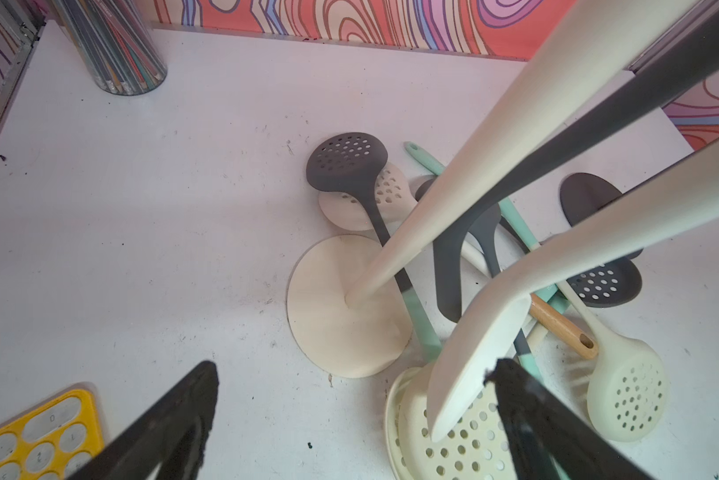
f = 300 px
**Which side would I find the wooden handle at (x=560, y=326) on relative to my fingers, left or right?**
Right

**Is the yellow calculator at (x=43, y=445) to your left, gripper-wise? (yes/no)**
Yes

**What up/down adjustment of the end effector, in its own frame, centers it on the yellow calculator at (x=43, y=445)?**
Down 153 mm

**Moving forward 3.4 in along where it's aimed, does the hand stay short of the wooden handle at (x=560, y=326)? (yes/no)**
Yes

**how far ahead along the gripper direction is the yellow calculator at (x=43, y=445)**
Approx. 58 mm

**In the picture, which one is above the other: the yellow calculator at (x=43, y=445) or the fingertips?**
The fingertips

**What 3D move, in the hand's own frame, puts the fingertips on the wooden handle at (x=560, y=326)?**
Right 217 mm, down 155 mm, forward 164 mm

